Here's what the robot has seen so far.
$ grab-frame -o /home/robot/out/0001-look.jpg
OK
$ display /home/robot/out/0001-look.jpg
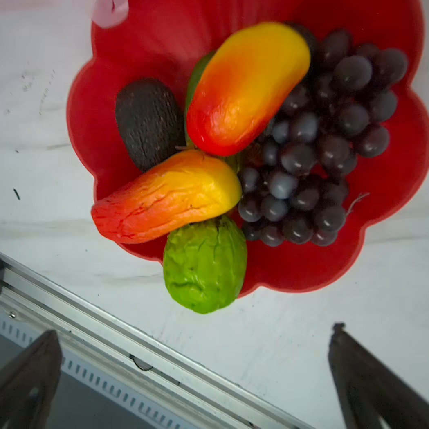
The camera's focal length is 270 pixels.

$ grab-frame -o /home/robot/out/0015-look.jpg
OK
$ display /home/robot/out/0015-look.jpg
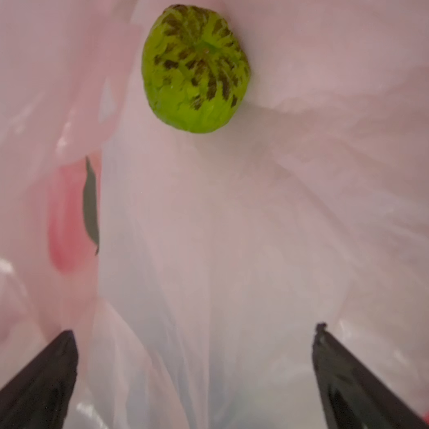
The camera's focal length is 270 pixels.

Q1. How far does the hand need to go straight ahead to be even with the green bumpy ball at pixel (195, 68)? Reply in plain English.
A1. Approximately 99mm.

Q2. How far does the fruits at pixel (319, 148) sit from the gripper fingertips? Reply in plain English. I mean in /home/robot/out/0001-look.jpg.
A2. Close to 119mm.

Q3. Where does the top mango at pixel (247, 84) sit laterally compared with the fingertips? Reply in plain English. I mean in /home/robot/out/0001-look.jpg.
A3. I'd say 32mm right.

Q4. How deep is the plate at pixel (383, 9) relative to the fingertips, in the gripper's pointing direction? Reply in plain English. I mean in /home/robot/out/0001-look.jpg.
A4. 127mm along the approach axis.

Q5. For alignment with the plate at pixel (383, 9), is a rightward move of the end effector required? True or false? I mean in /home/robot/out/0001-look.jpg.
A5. true

